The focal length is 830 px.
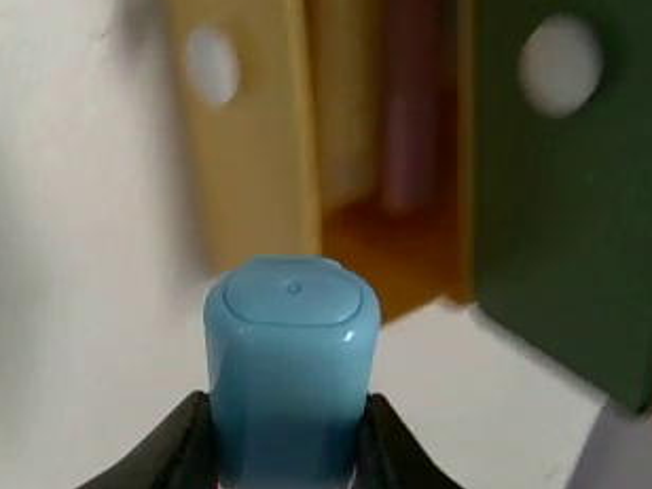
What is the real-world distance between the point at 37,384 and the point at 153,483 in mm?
200

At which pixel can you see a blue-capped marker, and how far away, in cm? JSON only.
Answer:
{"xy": [291, 358], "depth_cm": 12.1}

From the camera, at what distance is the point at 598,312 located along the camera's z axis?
0.223m

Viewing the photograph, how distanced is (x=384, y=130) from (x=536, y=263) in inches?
3.43

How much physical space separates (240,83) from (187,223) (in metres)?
0.072

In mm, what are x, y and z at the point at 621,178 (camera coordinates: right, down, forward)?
(71, -16, 202)

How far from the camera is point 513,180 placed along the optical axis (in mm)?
235

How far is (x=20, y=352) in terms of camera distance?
272 mm

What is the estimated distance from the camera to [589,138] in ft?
0.676

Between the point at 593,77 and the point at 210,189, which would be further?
the point at 210,189

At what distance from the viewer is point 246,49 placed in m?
0.226

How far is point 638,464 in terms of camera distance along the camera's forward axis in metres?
0.515

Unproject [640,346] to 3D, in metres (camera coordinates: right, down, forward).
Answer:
(0.081, 0.026, 0.213)

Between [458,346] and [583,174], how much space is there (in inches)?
8.07

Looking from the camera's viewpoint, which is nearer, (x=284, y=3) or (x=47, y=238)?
(x=284, y=3)

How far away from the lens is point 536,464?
0.494 meters

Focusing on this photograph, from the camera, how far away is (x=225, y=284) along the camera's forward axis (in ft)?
0.412

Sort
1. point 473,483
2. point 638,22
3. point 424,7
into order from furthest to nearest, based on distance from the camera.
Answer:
point 473,483, point 424,7, point 638,22
